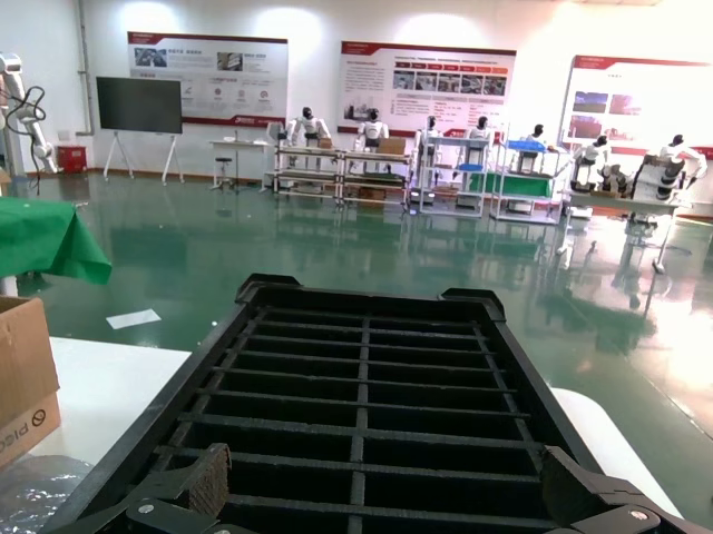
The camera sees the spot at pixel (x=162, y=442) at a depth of 1.1 ft.
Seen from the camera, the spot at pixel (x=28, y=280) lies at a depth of 9.6 ft.
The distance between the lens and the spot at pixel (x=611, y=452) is 1.7 ft.
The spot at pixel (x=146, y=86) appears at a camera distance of 20.7 ft.
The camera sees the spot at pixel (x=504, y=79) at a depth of 19.6 ft.
